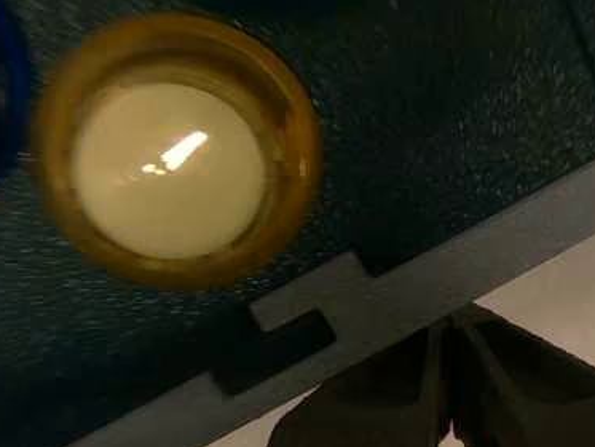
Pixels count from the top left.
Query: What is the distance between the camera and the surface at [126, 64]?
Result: Approximately 8.3 cm
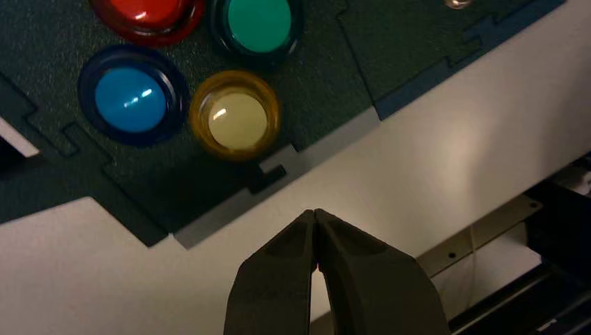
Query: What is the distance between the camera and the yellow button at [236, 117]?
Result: Approximately 10.5 cm
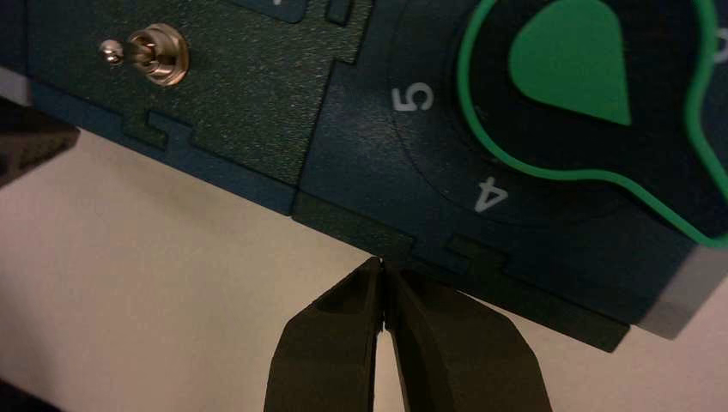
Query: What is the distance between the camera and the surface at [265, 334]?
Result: Approximately 23.0 cm
